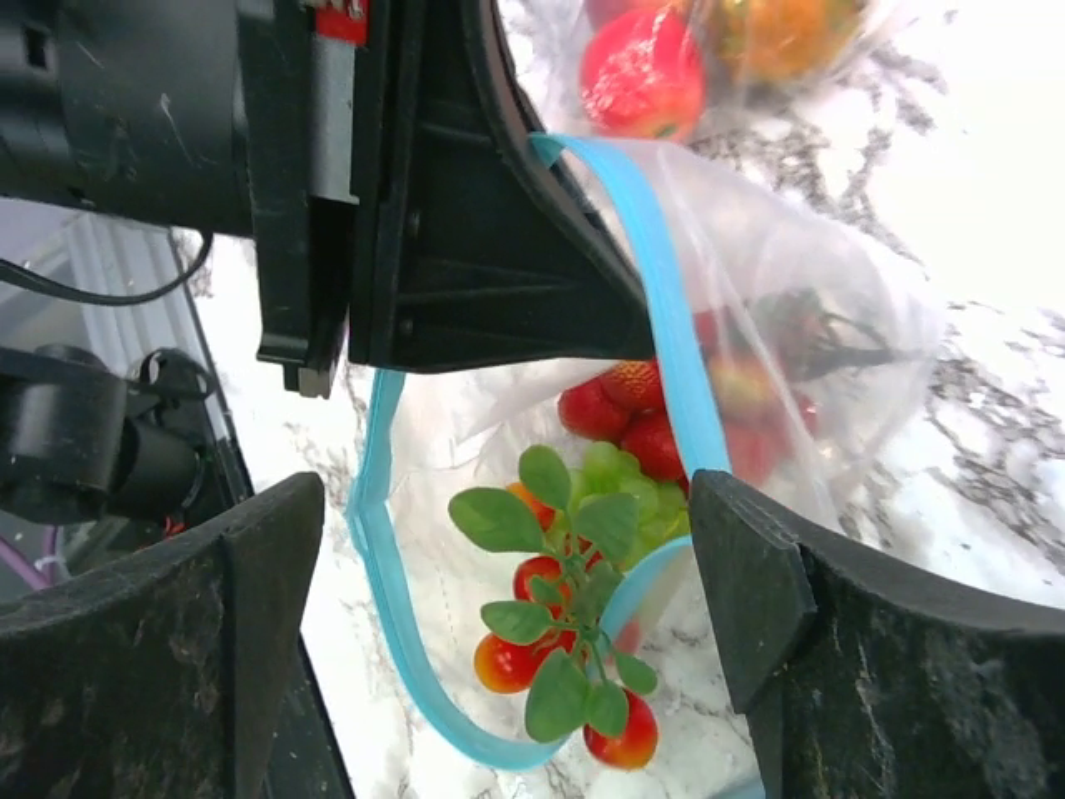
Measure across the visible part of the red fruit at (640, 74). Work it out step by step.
Real size ≈ 7.4 cm
Opposite edges: (579, 74), (704, 74)
Apparent size = 704 - 579 = 125 px
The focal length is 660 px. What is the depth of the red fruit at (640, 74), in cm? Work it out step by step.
Distance from the camera = focal length × real size / apparent size = 660 × 7.4 / 125 = 39.1 cm
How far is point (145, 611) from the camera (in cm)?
7.9
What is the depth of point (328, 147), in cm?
11.6
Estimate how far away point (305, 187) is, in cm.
11.6
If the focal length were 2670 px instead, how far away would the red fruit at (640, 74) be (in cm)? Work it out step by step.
Distance from the camera = focal length × real size / apparent size = 2670 × 7.4 / 125 = 158.1 cm
